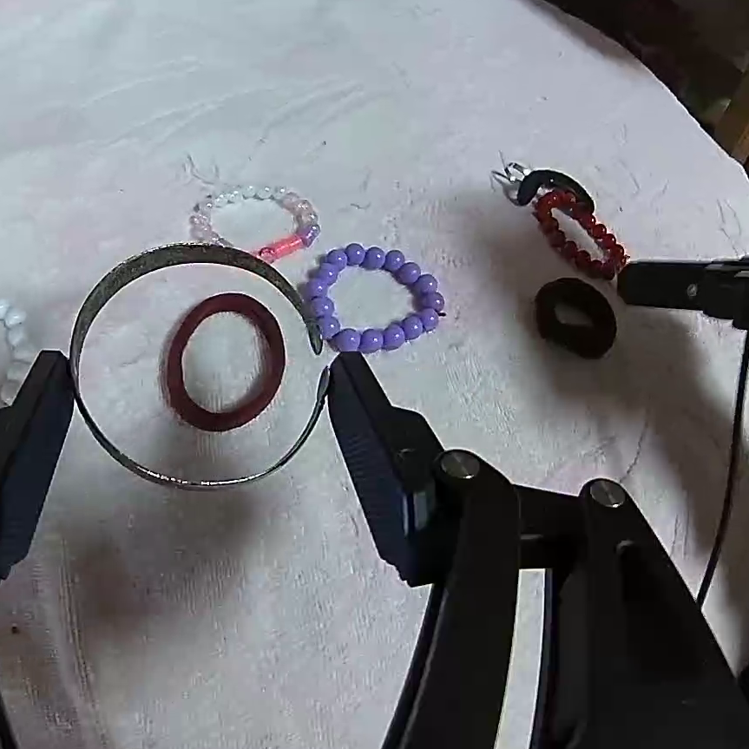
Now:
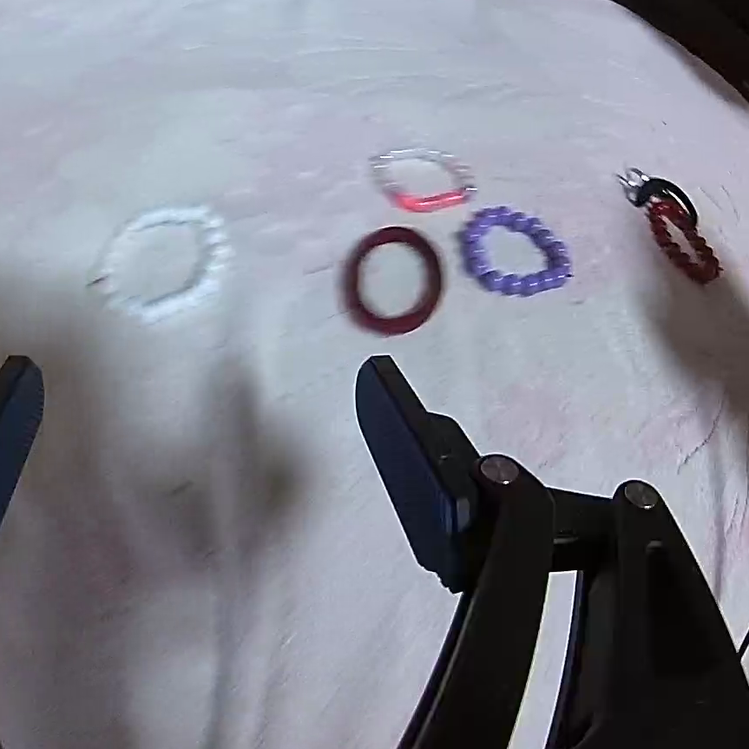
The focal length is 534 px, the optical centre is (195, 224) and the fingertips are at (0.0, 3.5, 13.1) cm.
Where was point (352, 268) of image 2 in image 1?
[177, 352]
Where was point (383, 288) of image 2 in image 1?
[214, 371]
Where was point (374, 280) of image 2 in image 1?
[203, 363]
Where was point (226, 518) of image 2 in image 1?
[64, 664]
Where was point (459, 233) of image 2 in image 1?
[302, 286]
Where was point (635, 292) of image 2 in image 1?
[526, 316]
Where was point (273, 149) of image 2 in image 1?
[77, 217]
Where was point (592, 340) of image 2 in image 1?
[476, 388]
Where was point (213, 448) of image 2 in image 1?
[39, 588]
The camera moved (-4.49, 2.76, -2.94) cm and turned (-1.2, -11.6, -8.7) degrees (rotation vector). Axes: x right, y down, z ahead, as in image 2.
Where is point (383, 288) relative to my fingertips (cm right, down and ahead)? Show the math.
Same point in image 1: (214, 371)
Lens distortion: too large to triangulate
Depth by eye ≈ 22.0 cm
Right of the camera ≈ 8.1 cm
Down from the camera ≈ 2.7 cm
Offset = (right, down, depth) − fingertips = (8.1, 2.7, 22.0) − (0.0, 3.5, 13.1) = (8.1, -0.8, 8.9) cm
Between the fingers? no
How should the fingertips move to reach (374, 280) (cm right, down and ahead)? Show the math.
Same point in image 1: (203, 363)
Lens distortion: too large to triangulate
Depth by eye ≈ 22.3 cm
Right of the camera ≈ 7.8 cm
Down from the camera ≈ 2.4 cm
Offset = (right, down, depth) − fingertips = (7.8, 2.4, 22.3) − (0.0, 3.5, 13.1) = (7.8, -1.1, 9.2) cm
Between the fingers? no
